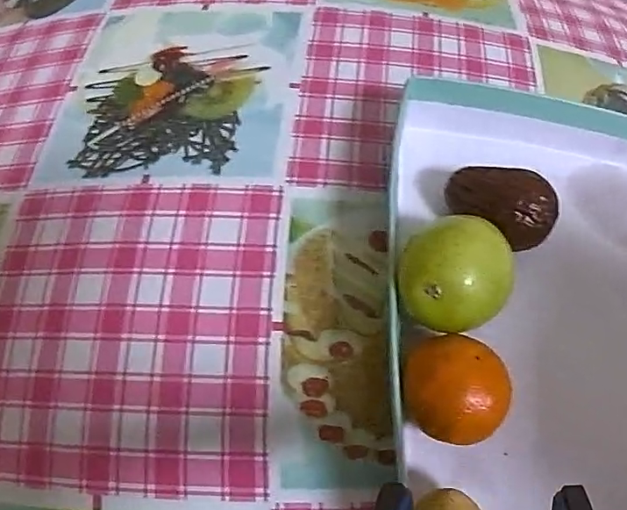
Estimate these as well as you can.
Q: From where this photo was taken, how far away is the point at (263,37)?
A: 275mm, roughly.
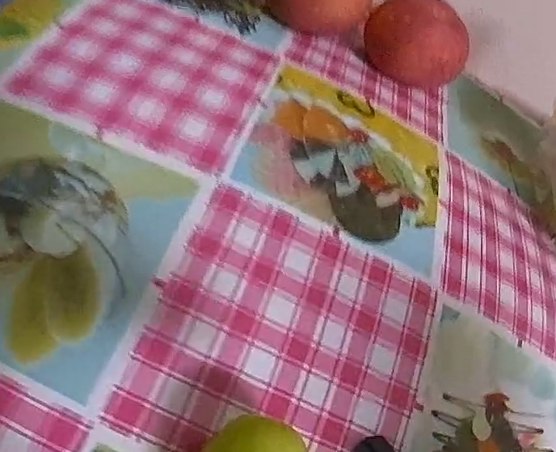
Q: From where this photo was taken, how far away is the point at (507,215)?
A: 316mm, roughly.
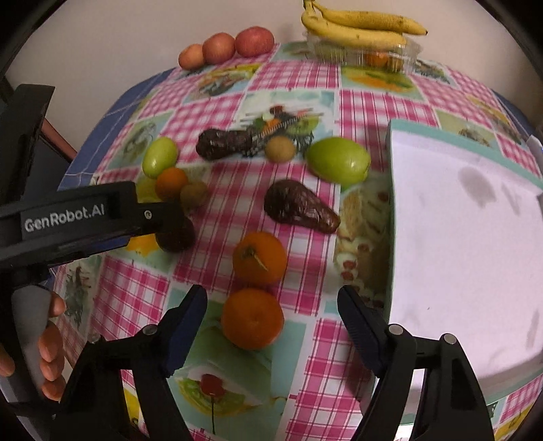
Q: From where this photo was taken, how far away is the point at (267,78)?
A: 245mm, roughly.
